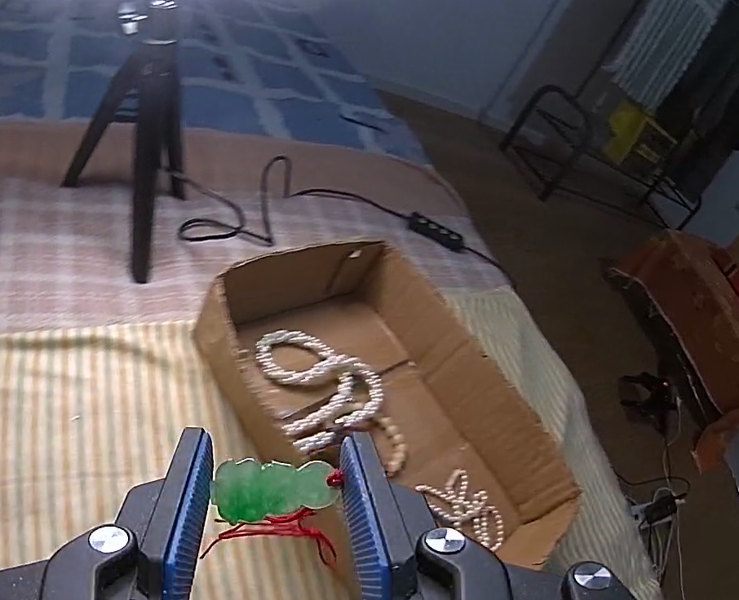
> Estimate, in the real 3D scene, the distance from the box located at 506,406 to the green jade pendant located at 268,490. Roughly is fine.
28 cm
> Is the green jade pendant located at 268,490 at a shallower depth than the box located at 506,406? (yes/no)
yes
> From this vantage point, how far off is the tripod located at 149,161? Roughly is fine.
32 cm
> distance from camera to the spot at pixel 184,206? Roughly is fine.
43 cm
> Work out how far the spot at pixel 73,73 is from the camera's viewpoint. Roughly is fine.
52 cm
